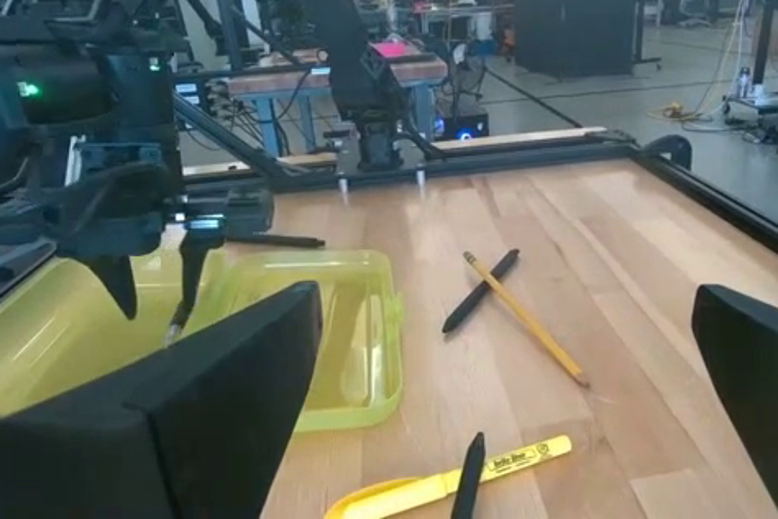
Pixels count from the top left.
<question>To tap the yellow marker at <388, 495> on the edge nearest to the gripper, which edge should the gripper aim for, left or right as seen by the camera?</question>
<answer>Right.</answer>
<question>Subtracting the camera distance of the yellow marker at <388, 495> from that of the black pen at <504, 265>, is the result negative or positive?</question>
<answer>Positive.</answer>
